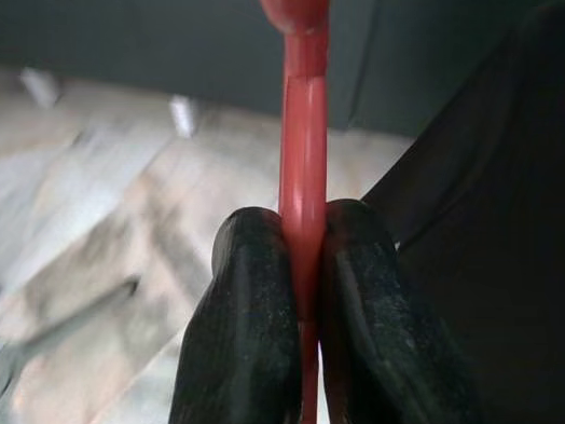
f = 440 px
Query: Guess how far point <196, 137> is from the lens.
Result: 1036 millimeters
Query: distance camera point <147, 400>
Result: 766 millimeters
Query: Is point <17, 312> nearer than 2000 millimeters to the camera or not? Yes or no?
Result: Yes
Query: Which is closer: point <278, 336>, point <161, 369>?
Result: Point <278, 336>
Query: What's the depth of point <318, 250> in this frame?
Result: 83 millimeters
Query: What's the depth of point <360, 52> in this frame?
Result: 623 millimeters
